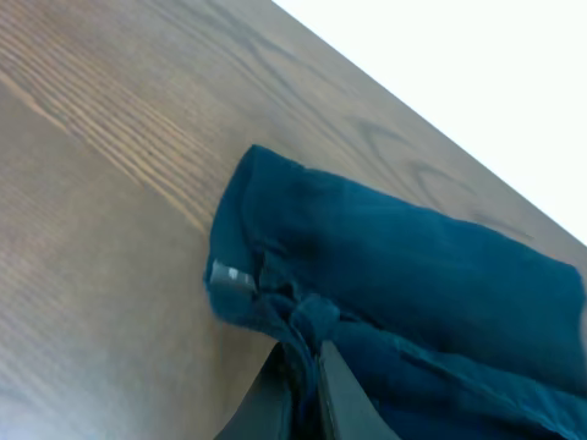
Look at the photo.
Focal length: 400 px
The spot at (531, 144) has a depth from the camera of fifty-two centimetres.
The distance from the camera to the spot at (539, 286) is fifty-one centimetres.
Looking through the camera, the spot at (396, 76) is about fifty-five centimetres away.
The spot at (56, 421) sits twenty-eight centimetres from the camera.
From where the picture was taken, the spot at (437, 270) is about forty-five centimetres away.
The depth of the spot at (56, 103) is thirty-eight centimetres.
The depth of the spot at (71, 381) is twenty-nine centimetres.
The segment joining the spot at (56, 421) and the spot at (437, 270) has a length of thirty-eight centimetres.
